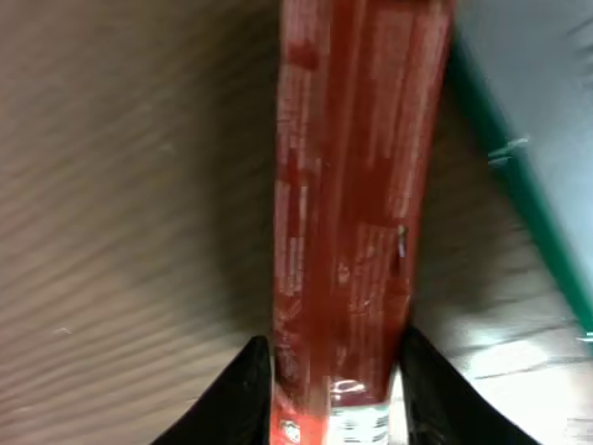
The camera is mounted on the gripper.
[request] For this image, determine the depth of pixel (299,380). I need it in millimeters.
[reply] 85 millimeters
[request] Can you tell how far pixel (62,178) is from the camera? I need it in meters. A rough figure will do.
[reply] 0.10 meters
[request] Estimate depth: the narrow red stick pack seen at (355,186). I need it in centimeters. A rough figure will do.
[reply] 7 centimeters
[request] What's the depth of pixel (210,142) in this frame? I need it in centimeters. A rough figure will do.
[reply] 9 centimeters
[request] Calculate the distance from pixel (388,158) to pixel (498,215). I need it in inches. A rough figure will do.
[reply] 1 inch
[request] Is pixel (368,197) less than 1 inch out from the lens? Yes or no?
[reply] No
